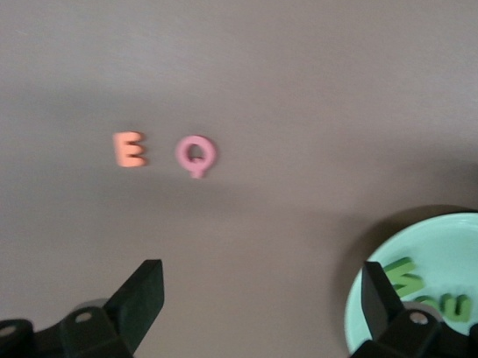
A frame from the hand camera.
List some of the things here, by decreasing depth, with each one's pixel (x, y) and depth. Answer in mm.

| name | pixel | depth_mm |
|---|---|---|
| green foam letter | [428, 300] | 314 |
| green foam letter | [458, 309] | 314 |
| green foam letter | [405, 284] | 312 |
| orange letter E | [128, 152] | 309 |
| pink letter Q | [197, 167] | 308 |

